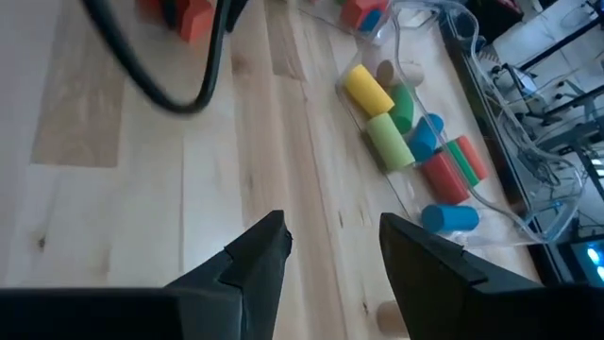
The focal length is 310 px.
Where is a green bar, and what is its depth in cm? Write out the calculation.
Location: (468, 173)
Endpoints: (450, 141), (475, 184)
Apparent span = √((475 - 450)² + (184 - 141)²) = 50 px
Actual span ≈ 6.0 cm
Depth = focal length · actual span / apparent span = 310 · 6.0 / 50 = 37.2 cm
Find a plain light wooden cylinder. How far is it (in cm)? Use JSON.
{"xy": [391, 324], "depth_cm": 25.3}
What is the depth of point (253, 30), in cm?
33.0
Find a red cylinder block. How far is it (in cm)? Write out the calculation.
Location: (449, 189)
Endpoints: (431, 187), (456, 173)
Apparent span = √((456 - 431)² + (187 - 173)²) = 29 px
Actual span ≈ 3.2 cm
Depth = focal length · actual span / apparent span = 310 · 3.2 / 29 = 34.2 cm
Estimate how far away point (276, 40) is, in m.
0.342
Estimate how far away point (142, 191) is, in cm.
21.2
